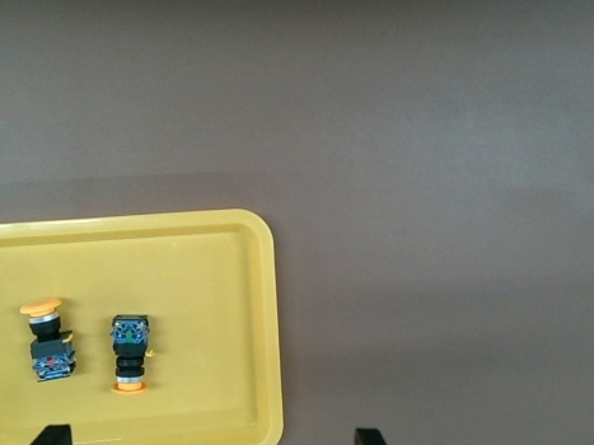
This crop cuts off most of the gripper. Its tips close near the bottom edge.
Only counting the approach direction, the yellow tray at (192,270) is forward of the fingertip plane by 14.1 in.
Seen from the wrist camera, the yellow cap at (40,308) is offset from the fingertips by 7.5 in left.
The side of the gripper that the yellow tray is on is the left.
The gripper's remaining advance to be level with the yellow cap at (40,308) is 12.3 in.
